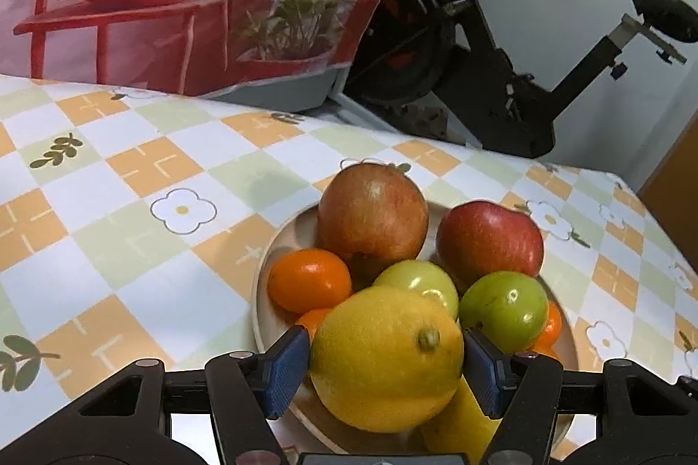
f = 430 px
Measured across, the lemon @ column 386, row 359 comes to 5 centimetres.
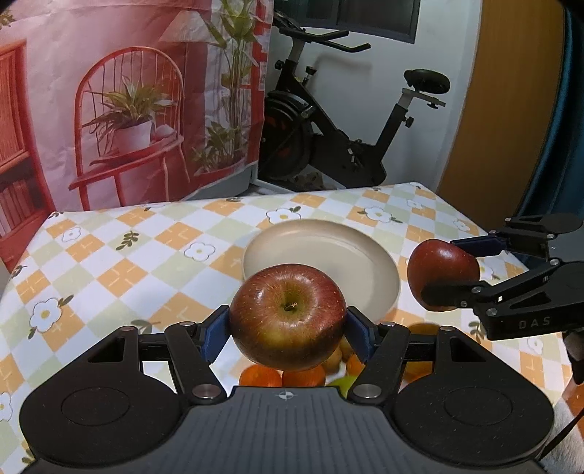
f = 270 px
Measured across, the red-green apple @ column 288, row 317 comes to 6 centimetres.
